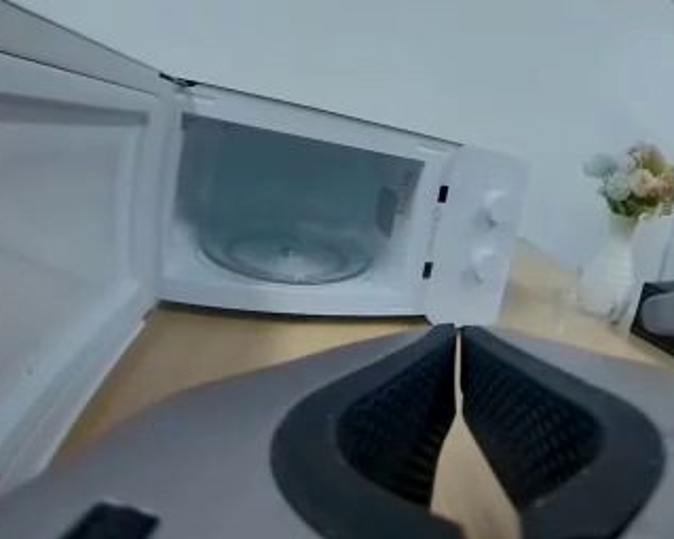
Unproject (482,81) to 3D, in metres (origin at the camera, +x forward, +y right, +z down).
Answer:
(0.921, 0.495, -0.666)

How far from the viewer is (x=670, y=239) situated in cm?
108.1

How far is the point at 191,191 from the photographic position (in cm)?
52.0

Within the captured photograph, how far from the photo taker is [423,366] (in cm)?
9.6

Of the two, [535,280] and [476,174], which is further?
[535,280]

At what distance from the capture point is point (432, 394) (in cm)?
10.1

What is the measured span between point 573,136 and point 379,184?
3.305 ft

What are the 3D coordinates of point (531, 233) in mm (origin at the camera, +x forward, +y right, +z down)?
(1107, 753, -108)

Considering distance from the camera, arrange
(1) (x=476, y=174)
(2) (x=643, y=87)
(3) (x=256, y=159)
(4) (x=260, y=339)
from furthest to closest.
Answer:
(2) (x=643, y=87), (3) (x=256, y=159), (4) (x=260, y=339), (1) (x=476, y=174)

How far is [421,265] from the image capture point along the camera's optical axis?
41.3 cm

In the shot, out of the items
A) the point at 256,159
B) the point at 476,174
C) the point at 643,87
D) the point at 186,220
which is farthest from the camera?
the point at 643,87

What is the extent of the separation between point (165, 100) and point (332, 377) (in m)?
0.313

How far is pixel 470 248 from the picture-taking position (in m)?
0.378

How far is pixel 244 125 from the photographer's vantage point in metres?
0.330

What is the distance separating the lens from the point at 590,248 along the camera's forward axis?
112.3cm

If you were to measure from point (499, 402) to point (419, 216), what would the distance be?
1.060 feet

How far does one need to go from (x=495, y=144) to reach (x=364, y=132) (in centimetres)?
89.9

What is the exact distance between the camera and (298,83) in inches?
38.64

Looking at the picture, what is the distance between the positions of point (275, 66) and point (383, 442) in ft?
3.782

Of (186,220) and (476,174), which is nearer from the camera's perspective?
(476,174)

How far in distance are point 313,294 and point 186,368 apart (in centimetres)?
16.0

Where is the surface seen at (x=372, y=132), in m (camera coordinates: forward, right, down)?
(0.340, 0.034, -0.152)

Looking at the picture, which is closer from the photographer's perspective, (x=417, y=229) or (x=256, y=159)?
(x=417, y=229)
